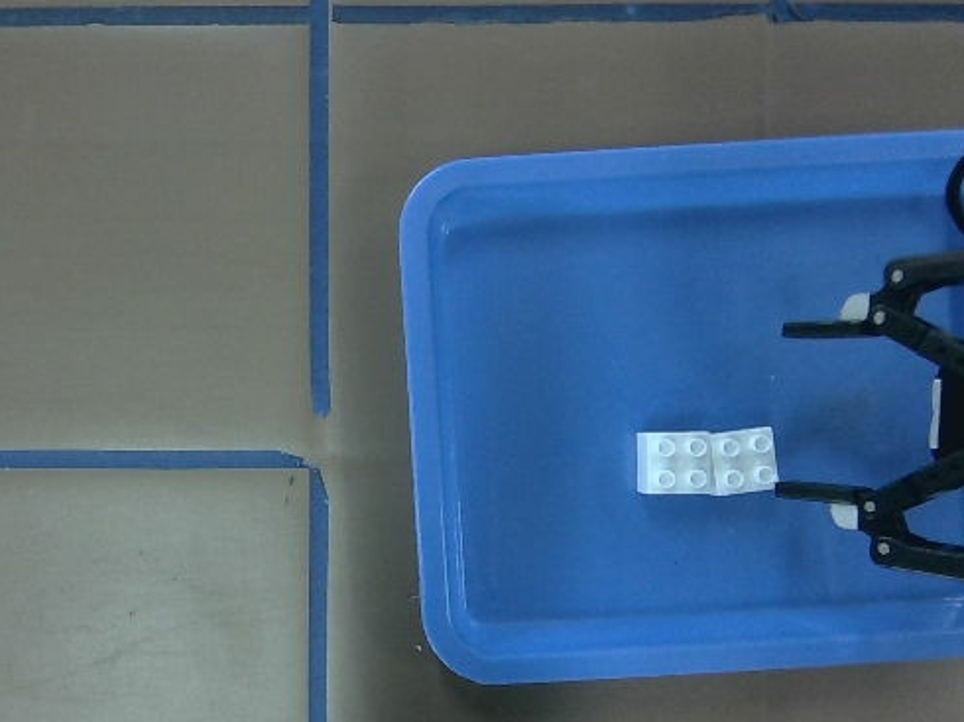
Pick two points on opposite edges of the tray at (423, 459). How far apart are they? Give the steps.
Physical span ≈ 26.4 cm
Edge pixels: (683, 146), (712, 671)
Span in the image = √((712 − 683)² + (671 − 146)²) = 526 px
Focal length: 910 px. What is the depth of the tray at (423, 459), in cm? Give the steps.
Distance = focal length × physical span / span in the image = 910 × 26.4 / 526 = 45.7 cm
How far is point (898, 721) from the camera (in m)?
0.488
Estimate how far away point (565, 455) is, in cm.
48.9
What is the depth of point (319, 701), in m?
0.493
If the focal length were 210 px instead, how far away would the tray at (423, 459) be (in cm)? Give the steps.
Distance = focal length × physical span / span in the image = 210 × 26.4 / 526 = 10.5 cm
